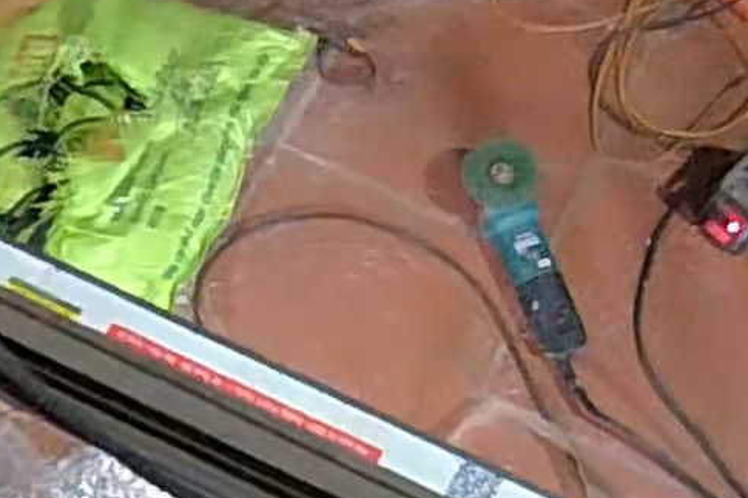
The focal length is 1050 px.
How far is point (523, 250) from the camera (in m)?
1.337
